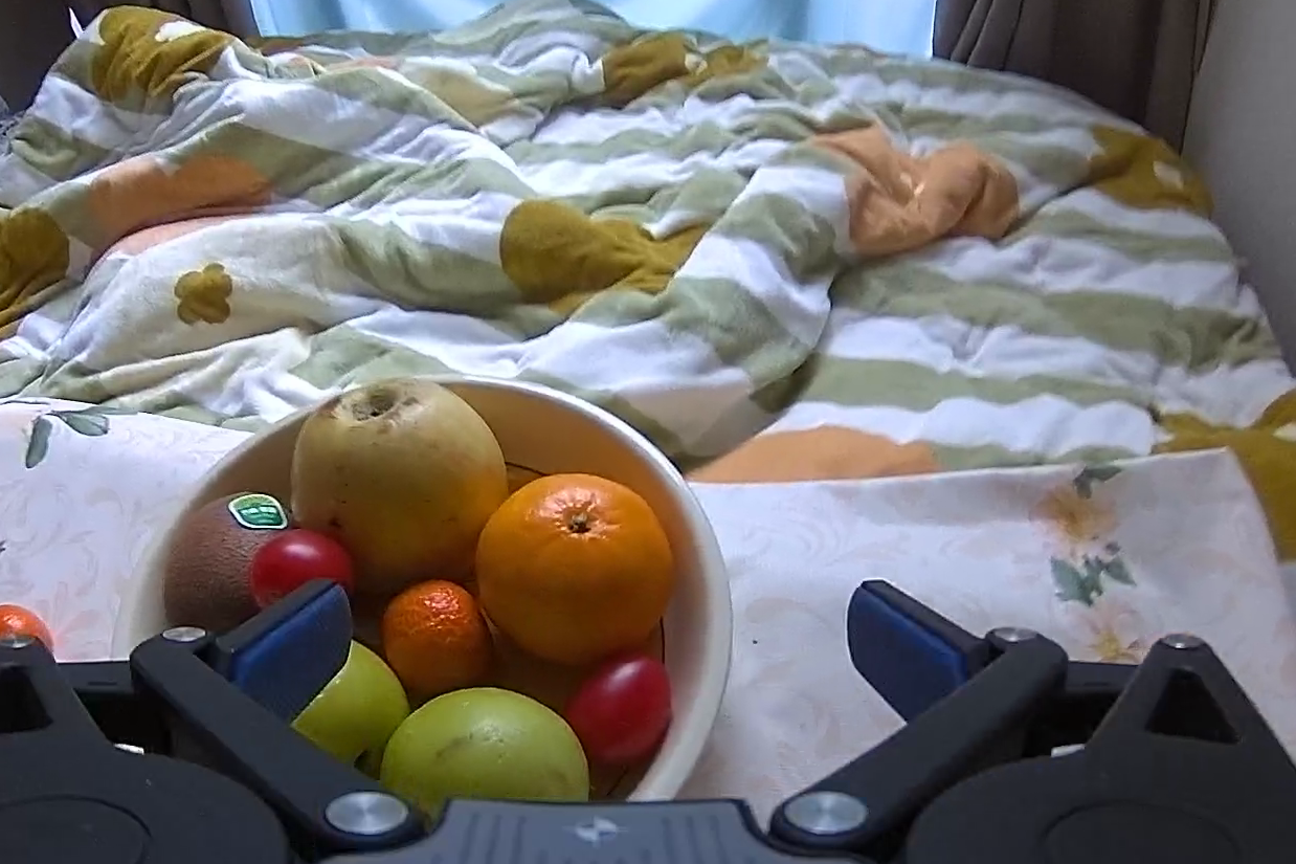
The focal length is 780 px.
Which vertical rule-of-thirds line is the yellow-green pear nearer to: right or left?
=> left
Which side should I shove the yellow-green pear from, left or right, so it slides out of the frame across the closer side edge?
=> right
